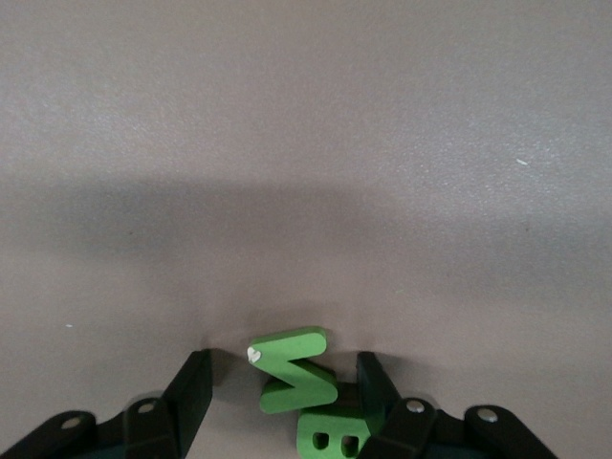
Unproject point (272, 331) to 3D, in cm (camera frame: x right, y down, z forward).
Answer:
(-1.5, 4.1, 15.2)

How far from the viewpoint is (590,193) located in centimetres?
13.7

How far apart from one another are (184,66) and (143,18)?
24 millimetres

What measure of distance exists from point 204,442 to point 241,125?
0.443 feet

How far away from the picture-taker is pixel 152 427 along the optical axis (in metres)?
0.101

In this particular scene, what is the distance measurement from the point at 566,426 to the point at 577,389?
1.6cm

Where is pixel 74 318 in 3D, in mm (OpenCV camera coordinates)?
(-101, 38, 158)

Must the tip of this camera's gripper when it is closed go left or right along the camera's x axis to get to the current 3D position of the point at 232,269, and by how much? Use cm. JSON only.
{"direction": "left", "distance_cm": 2.0}

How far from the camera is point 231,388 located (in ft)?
0.511

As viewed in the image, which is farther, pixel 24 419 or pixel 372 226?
pixel 24 419

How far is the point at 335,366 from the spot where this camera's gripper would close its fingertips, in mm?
25

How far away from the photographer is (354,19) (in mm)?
137

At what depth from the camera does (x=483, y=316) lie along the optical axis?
0.145m

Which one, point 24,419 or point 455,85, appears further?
point 24,419

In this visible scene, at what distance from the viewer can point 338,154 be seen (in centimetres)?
14.2

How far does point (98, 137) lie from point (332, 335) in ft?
0.408

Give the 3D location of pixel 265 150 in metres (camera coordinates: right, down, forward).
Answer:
(-0.017, -0.031, 0.144)

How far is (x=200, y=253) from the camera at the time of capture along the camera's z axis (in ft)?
0.494

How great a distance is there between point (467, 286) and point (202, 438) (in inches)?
5.07

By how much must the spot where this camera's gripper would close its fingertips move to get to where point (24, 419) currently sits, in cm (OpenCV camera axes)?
(-11.6, 2.4, 0.1)

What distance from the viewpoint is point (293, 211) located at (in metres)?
0.146

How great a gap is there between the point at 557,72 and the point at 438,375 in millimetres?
123

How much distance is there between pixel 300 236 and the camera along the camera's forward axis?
147 millimetres

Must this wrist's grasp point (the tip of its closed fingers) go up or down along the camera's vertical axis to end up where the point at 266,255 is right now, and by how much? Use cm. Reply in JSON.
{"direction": "up", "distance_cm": 5.0}
